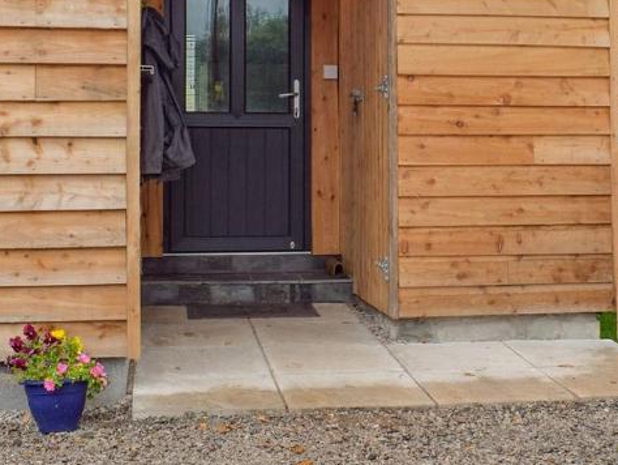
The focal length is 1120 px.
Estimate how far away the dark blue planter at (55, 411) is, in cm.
495.3
